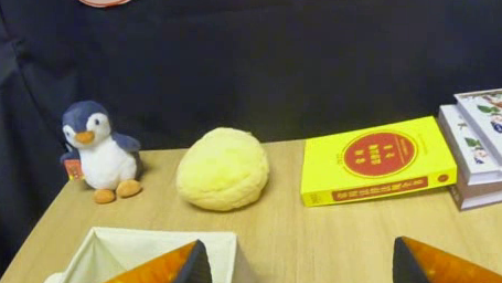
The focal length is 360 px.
Operator: Suppose the yellow book gets carried past the penguin plush near (106, 149) to its far side. Would it go left or right across the image?
Robot: left
Operator: After a vertical flip (top swapped with bottom), which half of the image would the yellow book be in, left or right?
Robot: right
Operator: If a tool must reach the penguin plush near (106, 149) from the side facing the yellow round plush near (224, 169), is that left or right, from the camera's view?
Robot: right
